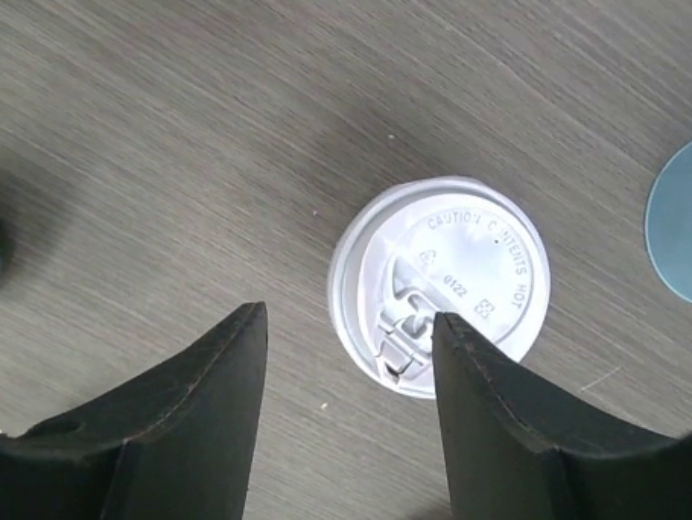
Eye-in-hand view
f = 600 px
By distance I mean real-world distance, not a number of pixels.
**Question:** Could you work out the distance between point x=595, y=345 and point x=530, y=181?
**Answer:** Approximately 0.107 meters.

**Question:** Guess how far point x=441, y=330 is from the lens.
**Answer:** About 0.131 meters from the camera.

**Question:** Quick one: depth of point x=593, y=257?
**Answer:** Its depth is about 0.343 meters.

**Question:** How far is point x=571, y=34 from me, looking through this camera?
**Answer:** Depth: 0.323 meters.

